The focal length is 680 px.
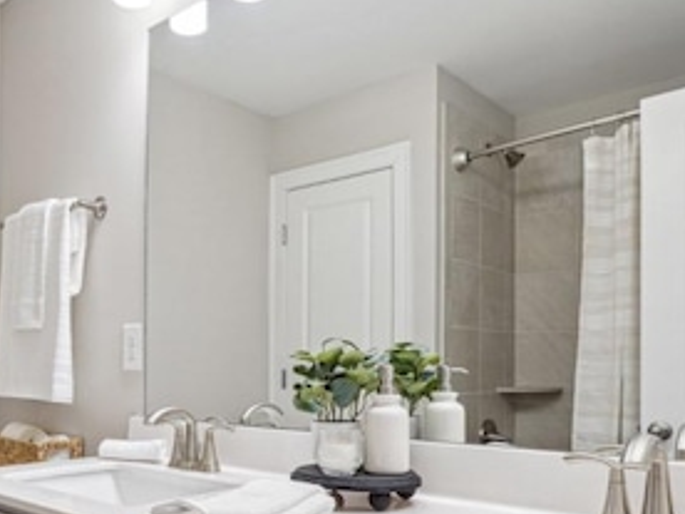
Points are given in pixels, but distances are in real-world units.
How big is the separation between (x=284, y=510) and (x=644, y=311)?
0.64 m

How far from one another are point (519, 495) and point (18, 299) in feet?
4.88

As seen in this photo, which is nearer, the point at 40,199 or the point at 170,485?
the point at 170,485

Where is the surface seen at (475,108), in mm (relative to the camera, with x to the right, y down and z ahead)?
(222, -259, 1390)

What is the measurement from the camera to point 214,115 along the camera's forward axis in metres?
1.74

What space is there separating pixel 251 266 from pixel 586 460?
83cm

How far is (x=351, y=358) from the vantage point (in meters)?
1.33

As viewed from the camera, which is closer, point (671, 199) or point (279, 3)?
point (671, 199)

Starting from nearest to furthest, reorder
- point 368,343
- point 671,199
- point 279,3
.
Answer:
point 671,199
point 368,343
point 279,3

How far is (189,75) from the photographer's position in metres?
1.78

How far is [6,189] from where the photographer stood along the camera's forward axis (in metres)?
2.23

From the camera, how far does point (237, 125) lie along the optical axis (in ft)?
5.56

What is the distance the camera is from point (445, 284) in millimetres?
1343

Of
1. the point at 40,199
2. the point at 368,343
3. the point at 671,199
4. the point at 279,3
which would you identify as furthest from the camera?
the point at 40,199

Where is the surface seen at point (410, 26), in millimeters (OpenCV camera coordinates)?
(112, -442, 1499)

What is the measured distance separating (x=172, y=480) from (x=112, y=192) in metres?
0.89

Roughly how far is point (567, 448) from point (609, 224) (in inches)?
14.4

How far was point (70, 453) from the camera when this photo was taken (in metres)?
1.77

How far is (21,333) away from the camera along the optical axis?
191cm

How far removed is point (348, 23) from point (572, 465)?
991 mm

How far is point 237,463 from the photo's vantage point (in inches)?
60.5

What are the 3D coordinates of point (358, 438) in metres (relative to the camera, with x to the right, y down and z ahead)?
(0.02, 0.32, 1.20)

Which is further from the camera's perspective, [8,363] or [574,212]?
[8,363]
